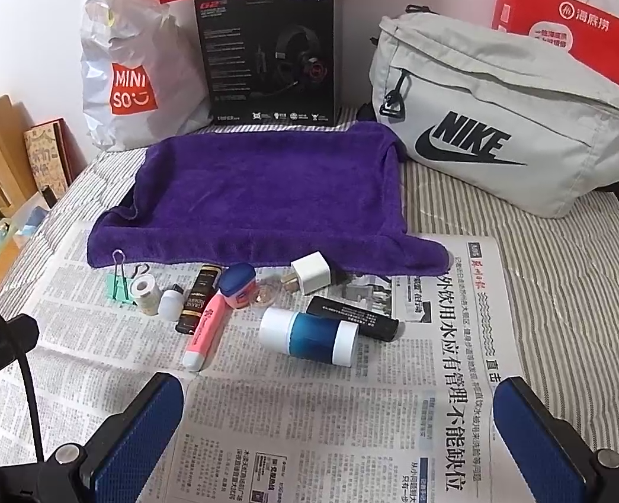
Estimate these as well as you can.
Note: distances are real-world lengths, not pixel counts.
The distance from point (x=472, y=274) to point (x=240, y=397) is 25 centimetres.
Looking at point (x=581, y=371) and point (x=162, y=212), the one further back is point (x=162, y=212).
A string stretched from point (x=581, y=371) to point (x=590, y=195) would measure 32 centimetres.
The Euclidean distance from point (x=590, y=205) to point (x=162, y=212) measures 60 centimetres.
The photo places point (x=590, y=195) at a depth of 43 centimetres.
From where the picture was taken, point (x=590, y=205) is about 42 centimetres away.
